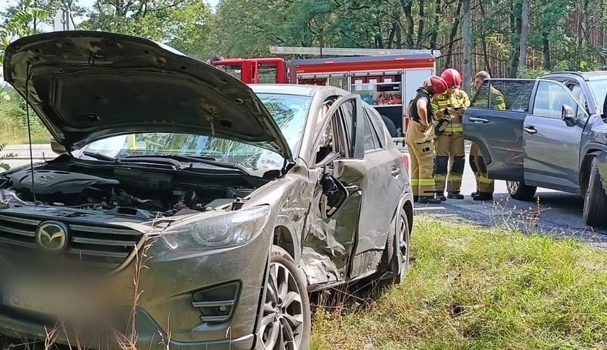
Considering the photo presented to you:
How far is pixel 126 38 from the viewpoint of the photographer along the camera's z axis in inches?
129

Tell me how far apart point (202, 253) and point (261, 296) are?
40 centimetres

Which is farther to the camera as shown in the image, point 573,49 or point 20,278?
point 573,49

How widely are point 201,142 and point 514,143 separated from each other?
553 cm

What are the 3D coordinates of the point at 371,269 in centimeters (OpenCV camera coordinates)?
(48, 68, 469)

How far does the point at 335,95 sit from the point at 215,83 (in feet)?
4.54

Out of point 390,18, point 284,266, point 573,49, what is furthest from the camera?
point 390,18

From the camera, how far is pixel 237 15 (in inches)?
1370

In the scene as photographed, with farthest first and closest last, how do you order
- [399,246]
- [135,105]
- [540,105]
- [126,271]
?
1. [540,105]
2. [399,246]
3. [135,105]
4. [126,271]

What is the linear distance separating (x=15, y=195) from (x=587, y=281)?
11.8 ft

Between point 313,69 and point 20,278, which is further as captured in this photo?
point 313,69

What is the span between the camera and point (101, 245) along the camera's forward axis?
3007mm

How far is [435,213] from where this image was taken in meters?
8.11

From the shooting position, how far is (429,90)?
29.8 feet

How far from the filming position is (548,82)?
27.7 ft

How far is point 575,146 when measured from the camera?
293 inches

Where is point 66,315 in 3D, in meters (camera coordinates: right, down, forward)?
(-1.07, 0.64, 3.03)

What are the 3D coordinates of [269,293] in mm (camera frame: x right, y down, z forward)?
(-171, 605, 3375)

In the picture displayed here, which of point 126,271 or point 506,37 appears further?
point 506,37

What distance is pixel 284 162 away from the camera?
3819mm

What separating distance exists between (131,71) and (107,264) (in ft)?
4.02

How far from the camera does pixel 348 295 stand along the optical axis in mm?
4828

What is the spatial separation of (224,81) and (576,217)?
567 centimetres
